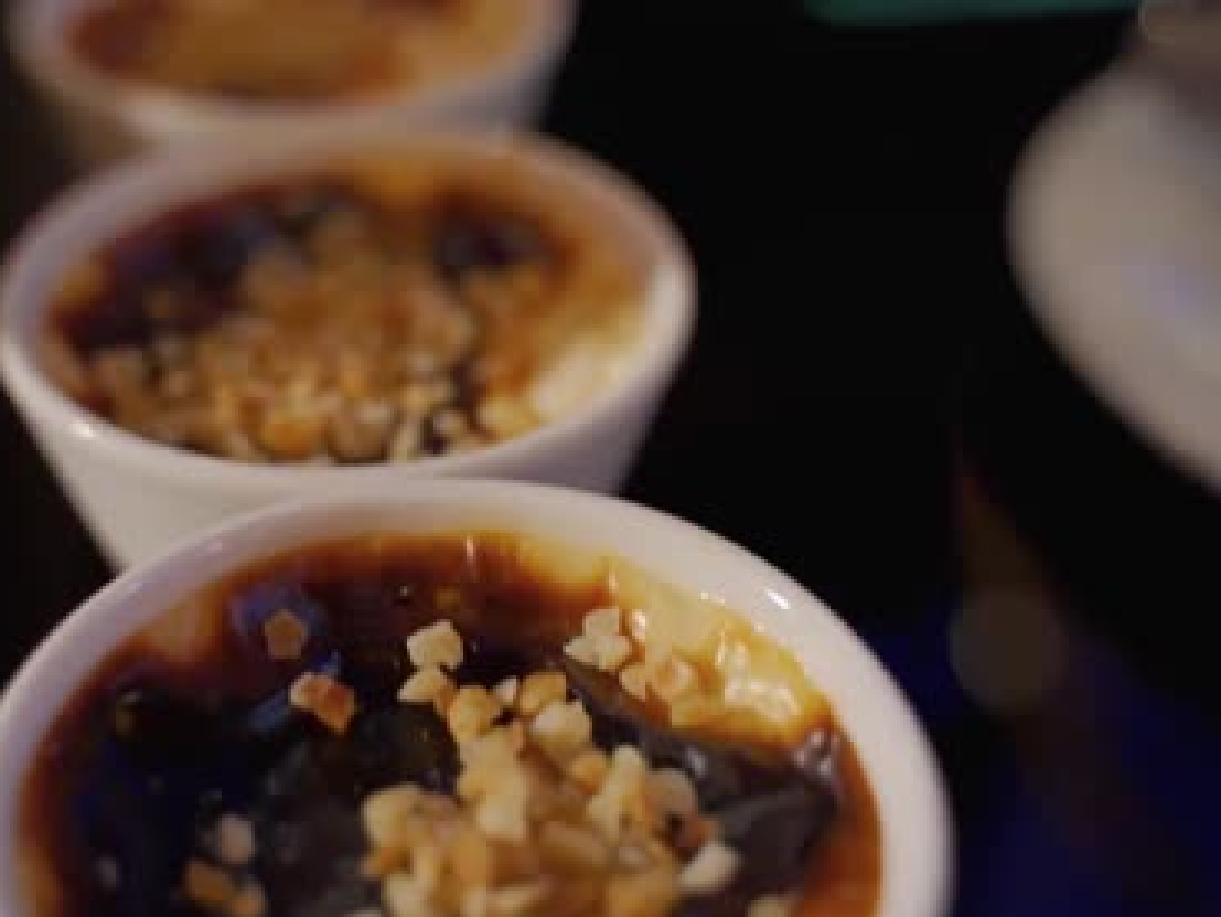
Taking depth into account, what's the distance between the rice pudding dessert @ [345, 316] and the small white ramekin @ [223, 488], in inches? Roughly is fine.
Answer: 2 in
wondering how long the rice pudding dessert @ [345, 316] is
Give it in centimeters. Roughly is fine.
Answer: 9 cm
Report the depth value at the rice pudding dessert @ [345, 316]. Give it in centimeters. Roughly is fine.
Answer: 44 cm
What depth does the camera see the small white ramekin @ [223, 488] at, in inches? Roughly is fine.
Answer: 15 in
